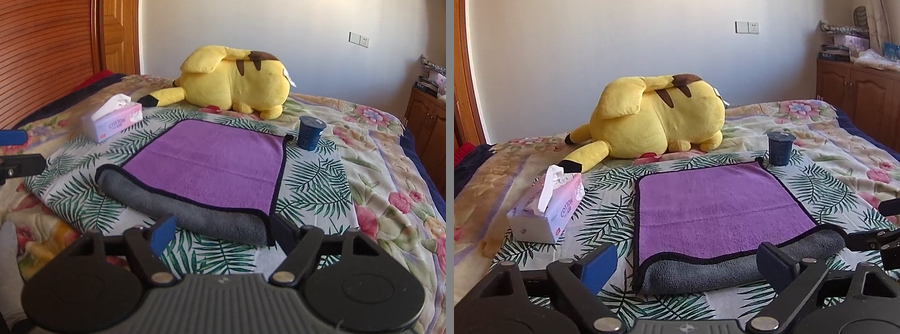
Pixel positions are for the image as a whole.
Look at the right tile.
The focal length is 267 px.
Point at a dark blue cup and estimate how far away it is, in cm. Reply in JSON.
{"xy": [780, 148], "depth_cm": 57.6}
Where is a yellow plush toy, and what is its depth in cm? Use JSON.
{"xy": [657, 119], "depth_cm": 70.1}
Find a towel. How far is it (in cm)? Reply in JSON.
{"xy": [718, 212], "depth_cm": 43.8}
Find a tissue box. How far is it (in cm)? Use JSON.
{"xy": [548, 212], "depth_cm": 36.8}
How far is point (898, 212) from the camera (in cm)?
23.2
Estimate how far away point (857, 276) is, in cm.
7.7
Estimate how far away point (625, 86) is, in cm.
65.8
